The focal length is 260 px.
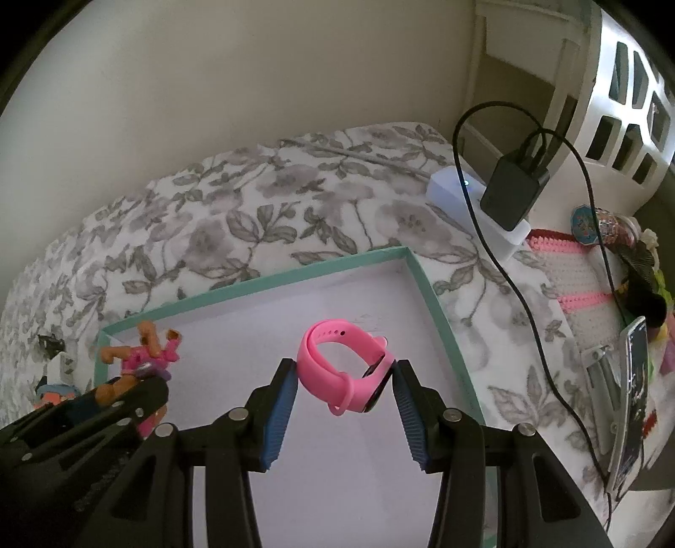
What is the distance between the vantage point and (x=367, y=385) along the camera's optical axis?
0.10 m

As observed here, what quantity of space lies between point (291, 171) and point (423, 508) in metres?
0.36

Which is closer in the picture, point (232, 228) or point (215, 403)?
point (215, 403)

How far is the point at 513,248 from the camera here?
0.670 feet

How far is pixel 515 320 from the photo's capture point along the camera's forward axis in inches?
7.42

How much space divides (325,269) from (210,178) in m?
0.25

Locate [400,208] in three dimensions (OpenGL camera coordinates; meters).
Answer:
(0.060, 0.092, -0.252)

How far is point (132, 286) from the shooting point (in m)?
0.22

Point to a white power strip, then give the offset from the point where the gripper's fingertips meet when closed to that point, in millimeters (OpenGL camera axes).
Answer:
[475,197], offset (132, 136, -92)

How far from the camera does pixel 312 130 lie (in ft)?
1.23

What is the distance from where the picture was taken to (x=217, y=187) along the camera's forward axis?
0.29 metres

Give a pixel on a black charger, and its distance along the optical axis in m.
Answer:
[513,190], 0.168 m

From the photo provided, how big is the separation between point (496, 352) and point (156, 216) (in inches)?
16.37

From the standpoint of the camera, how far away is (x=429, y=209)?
25.0 cm

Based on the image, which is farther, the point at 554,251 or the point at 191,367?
the point at 554,251

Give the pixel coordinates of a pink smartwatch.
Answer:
(338, 371)

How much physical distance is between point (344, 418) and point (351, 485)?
4.8 cm

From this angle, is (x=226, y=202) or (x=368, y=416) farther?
(x=226, y=202)

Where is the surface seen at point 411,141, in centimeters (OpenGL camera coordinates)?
(10.2, 23.0, -32.6)

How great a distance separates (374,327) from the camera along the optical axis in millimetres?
190
